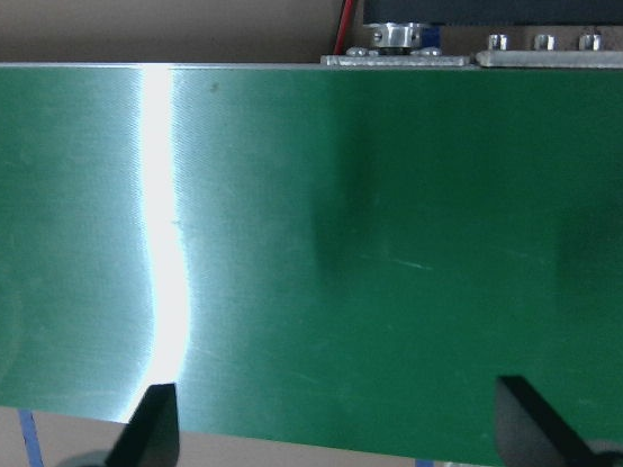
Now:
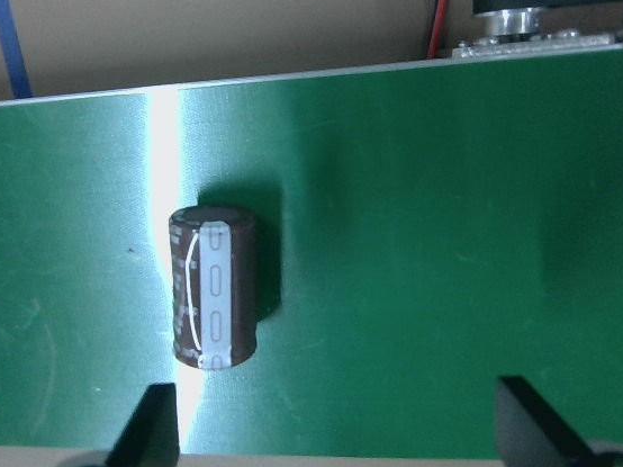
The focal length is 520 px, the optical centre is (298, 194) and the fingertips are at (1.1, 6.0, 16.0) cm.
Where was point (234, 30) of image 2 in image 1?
[152, 15]
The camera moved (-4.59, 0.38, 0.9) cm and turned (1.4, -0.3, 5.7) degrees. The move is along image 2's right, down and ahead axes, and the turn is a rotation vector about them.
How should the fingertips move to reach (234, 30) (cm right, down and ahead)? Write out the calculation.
Same point in image 1: (152, 15)
Lens distortion: small
Corrected for the turn = (152, 15) rotated by (-1.4, 0.3, -5.7) degrees = (140, 44)
Parallax in x = 140 − 234 = -94 px
Pixels from centre = 140 − 298 = -158 px
Depth = (focal length × move right − pixels from centre × move ahead) ÷ parallax = (520 × (-4.59) − (-158) × 0.9) ÷ (-94) = (-2386.8 − (-142.2)) ÷ (-94) = -2244.6 ÷ (-94) = 23.9 cm
Right of the camera = (x − centre x) × depth ÷ focal length = (234 − 298) × 23.9 ÷ 520 = -2.9 cm
Down from the camera = (y − centre y) × depth ÷ focal length = (30 − 194) × 23.9 ÷ 520 = -7.5 cm
From the fingertips = (right, down, depth) − fingertips = (-2.9, -7.5, 23.9) − (1.1, 6.0, 16.0) = (-4.0, -13.5, 7.9) cm
Is that point where the fingertips would close? no
